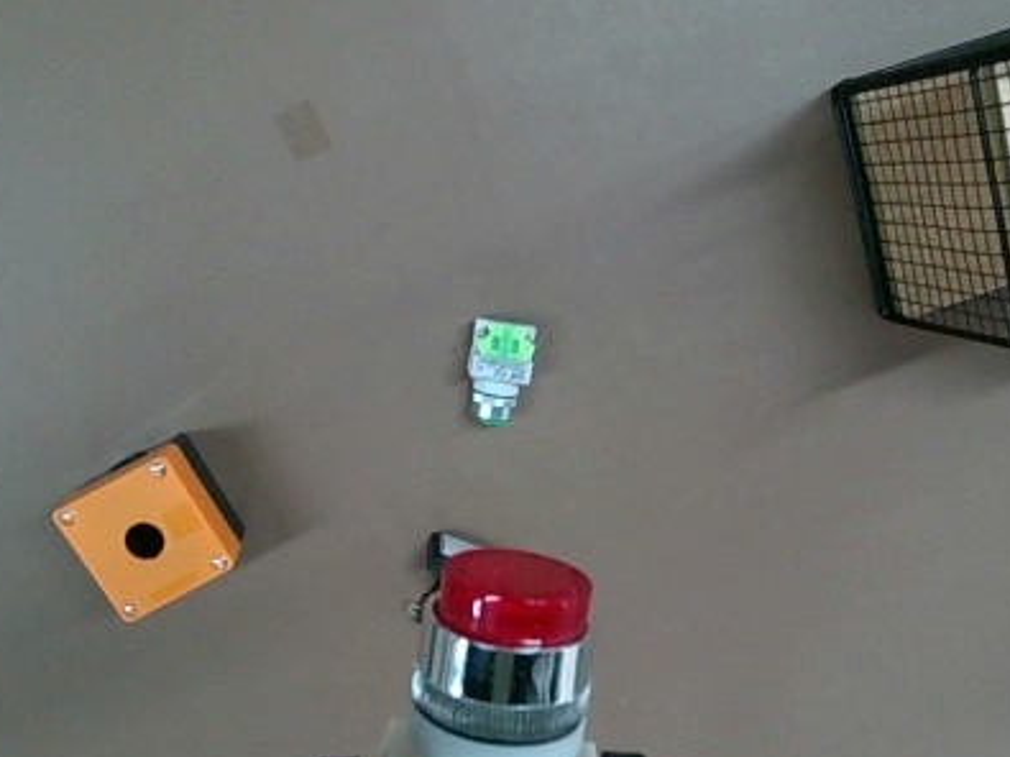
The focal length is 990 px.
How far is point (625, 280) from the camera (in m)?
0.634
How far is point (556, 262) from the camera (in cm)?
62.4
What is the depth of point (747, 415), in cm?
67.0
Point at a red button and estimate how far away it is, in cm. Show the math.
Position in the image: (510, 599)
Opposite edges: (439, 584), (587, 614)
Size in the image = √((587 − 439)² + (614 − 584)²) = 151 px
Physical size ≈ 2.3 cm
Distance = focal length × physical size / size in the image = 990 × 2.3 / 151 = 15.1 cm
